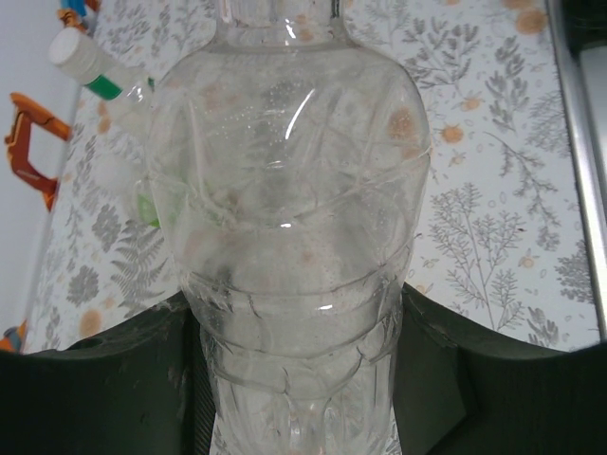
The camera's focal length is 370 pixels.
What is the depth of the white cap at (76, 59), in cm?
33.5
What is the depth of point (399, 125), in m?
0.379
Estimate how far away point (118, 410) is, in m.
0.062
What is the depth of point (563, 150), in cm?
34.0
